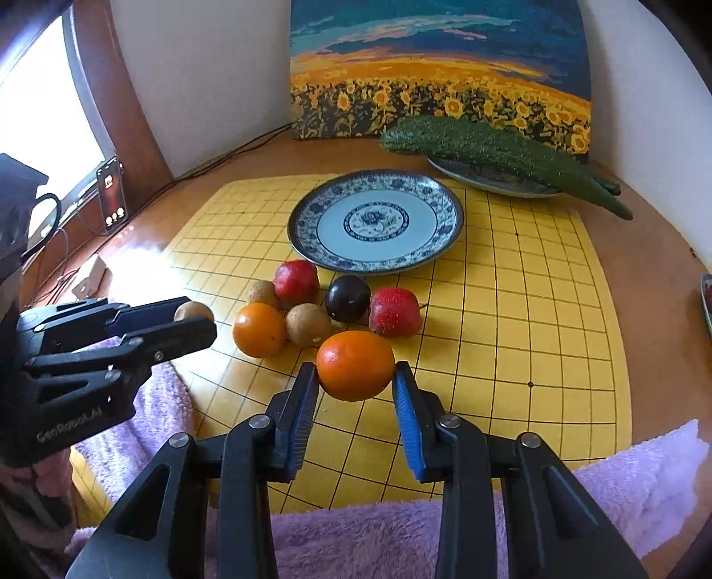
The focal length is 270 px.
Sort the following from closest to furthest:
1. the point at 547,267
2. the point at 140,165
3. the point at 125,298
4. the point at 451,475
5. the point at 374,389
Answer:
1. the point at 451,475
2. the point at 374,389
3. the point at 547,267
4. the point at 125,298
5. the point at 140,165

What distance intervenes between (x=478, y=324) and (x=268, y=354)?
0.132 metres

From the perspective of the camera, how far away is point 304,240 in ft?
0.726

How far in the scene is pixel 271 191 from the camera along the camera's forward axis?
1.000ft

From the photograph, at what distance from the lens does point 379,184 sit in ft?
0.874

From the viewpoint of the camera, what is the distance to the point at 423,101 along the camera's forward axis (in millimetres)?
321

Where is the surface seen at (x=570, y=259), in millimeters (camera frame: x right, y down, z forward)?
(184, -33, 184)

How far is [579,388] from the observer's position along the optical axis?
4.89 inches

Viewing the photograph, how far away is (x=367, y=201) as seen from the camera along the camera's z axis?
9.95 inches

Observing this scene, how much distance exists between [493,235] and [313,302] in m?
0.159

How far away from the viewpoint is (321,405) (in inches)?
5.82

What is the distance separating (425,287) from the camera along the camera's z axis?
0.618ft

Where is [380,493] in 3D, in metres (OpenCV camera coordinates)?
(0.011, 0.099, 0.114)

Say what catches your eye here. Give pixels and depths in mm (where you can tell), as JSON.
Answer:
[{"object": "orange", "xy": [355, 365], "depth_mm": 109}, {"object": "phone", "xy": [111, 194]}, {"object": "blue-and-white patterned plate", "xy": [438, 218], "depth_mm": 223}, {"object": "sunflower painting", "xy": [441, 67]}, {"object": "purple towel", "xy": [356, 535]}]

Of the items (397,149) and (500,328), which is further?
(397,149)

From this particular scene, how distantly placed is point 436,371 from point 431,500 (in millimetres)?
74

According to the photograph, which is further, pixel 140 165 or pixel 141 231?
pixel 140 165

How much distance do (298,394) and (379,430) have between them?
0.205 ft
